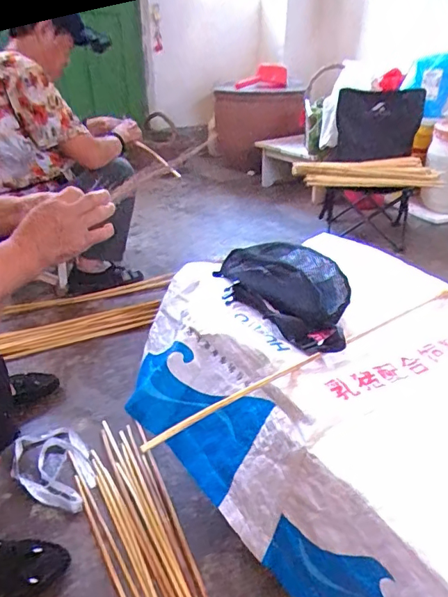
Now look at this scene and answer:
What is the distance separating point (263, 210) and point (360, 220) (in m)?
0.422

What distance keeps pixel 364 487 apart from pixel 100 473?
566mm

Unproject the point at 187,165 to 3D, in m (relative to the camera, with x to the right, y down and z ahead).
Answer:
(-0.173, -0.631, 2.261)

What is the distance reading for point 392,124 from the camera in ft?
5.388

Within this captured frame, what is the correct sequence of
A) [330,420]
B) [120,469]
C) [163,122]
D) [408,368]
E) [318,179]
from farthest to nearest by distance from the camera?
[163,122] > [318,179] > [120,469] > [408,368] > [330,420]

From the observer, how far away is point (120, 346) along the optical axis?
1273mm

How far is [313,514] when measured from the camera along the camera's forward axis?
0.568 metres

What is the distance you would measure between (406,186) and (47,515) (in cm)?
137.1

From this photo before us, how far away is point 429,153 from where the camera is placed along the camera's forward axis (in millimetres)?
1733

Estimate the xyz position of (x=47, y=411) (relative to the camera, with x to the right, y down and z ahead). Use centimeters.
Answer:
(-39.5, 25.3, 106.9)

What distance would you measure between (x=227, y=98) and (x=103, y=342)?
1.229 meters

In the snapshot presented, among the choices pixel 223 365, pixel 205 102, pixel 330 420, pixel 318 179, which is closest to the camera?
pixel 330 420

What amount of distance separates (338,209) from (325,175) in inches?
6.11

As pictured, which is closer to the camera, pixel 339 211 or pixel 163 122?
pixel 339 211

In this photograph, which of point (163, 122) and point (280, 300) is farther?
point (163, 122)

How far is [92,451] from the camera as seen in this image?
0.946 meters

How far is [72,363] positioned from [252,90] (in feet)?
4.656

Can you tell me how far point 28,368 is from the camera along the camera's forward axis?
1.160 m

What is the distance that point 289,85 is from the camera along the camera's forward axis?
2.009 metres

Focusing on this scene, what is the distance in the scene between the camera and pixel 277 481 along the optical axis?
630mm

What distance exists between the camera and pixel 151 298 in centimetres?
147.1

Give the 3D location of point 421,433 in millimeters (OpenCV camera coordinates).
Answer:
(244, 166, 587)

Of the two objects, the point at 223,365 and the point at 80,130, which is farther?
the point at 80,130
